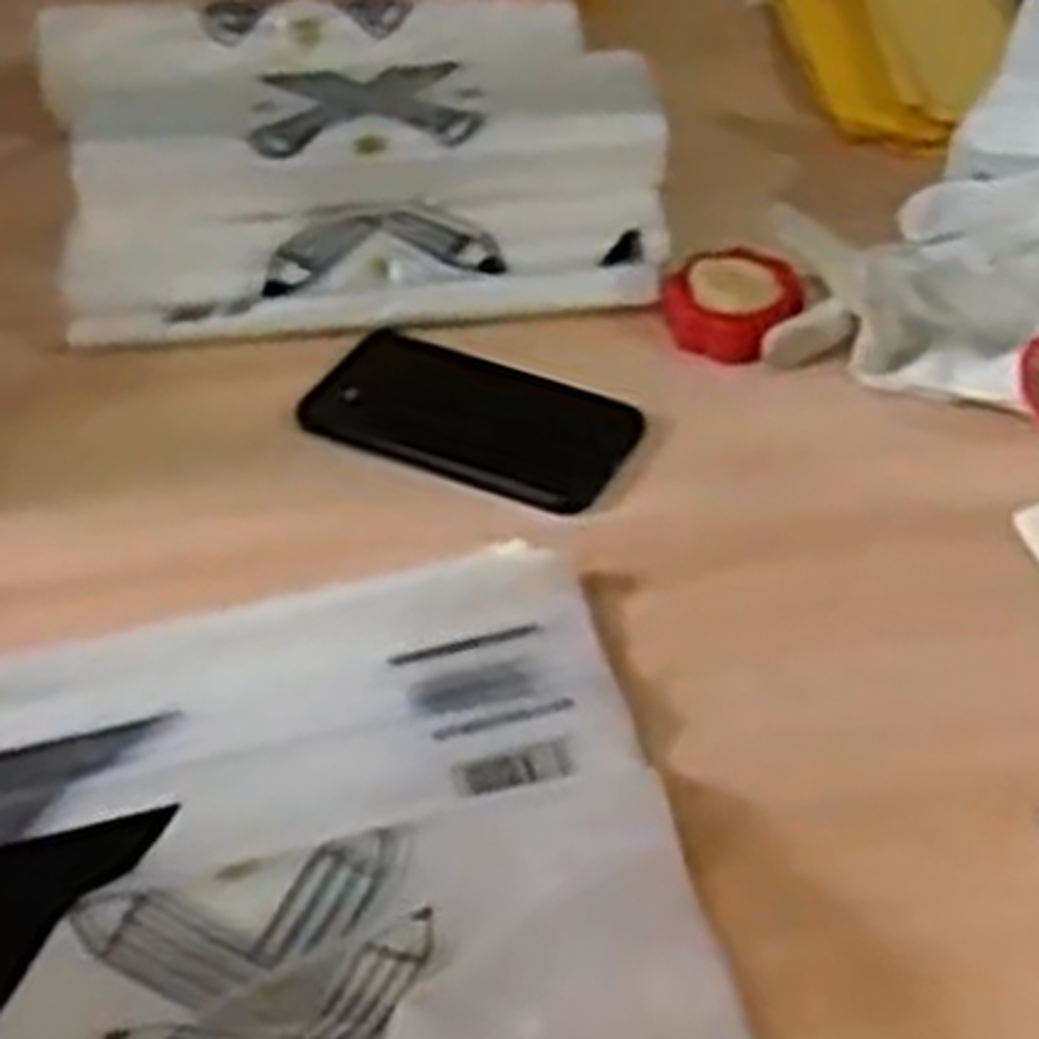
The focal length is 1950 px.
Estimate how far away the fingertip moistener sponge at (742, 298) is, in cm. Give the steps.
Endpoints: (659, 300), (806, 300)
True size ≈ 7.1 cm
Apparent size = 806 − 659 = 147 px
Depth = focal length × true size / apparent size = 1950 × 7.1 / 147 = 94.2 cm
